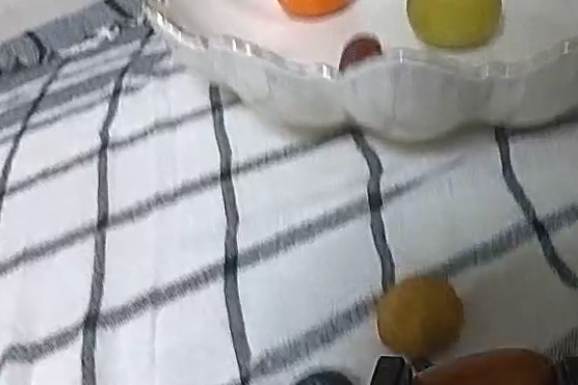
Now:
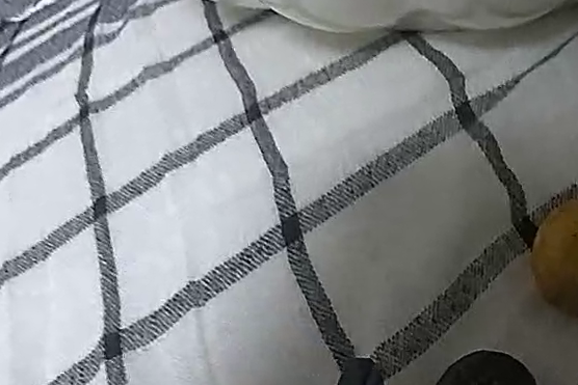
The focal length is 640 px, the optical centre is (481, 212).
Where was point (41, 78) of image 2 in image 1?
[75, 110]
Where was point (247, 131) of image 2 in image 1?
[218, 186]
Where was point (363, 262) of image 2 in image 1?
[271, 296]
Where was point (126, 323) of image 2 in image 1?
[103, 309]
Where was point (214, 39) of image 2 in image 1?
[211, 109]
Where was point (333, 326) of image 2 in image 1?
[241, 336]
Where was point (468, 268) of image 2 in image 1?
[340, 313]
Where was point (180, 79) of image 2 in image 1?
[178, 136]
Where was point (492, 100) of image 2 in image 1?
[397, 193]
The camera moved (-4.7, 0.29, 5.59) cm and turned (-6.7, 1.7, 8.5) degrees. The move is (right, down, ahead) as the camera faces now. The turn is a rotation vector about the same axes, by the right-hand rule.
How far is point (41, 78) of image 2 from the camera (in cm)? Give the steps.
Same point in image 1: (75, 110)
Lens distortion: too large to triangulate
Depth by eye ≈ 22.5 cm
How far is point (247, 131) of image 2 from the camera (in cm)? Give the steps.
Same point in image 1: (218, 186)
Lens distortion: too large to triangulate
Depth by eye ≈ 19.2 cm
